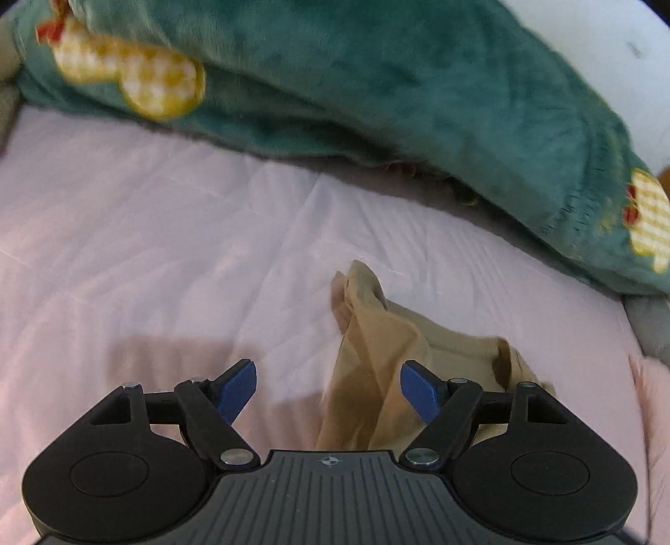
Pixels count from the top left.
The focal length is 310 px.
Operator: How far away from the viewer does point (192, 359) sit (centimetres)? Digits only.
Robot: 16.4
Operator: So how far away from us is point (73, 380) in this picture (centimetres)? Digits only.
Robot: 12.4
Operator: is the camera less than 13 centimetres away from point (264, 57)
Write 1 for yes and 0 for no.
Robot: 0
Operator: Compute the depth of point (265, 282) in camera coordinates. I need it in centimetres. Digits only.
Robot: 21.7
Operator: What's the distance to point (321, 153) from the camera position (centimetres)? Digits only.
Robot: 29.2
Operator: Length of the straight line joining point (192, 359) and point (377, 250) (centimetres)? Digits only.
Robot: 18.5
